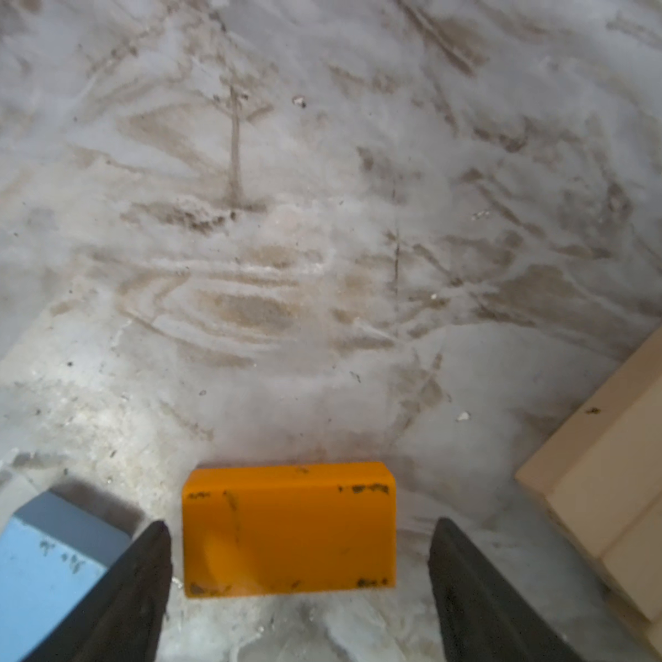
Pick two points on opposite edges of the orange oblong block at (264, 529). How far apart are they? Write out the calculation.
Real size ≈ 5.7 cm
Edges: (183, 533), (395, 525)
Size in the image = √((395 − 183)² + (533 − 525)²) = 212 px
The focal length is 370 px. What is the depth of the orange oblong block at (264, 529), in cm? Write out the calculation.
Distance from the camera = focal length × real size / size in the image = 370 × 5.7 / 212 = 9.9 cm
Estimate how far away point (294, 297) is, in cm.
11.4
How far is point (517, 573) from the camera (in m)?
0.120
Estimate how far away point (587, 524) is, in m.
0.105
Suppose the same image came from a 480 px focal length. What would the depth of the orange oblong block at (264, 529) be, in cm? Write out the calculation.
Distance from the camera = focal length × real size / size in the image = 480 × 5.7 / 212 = 12.9 cm
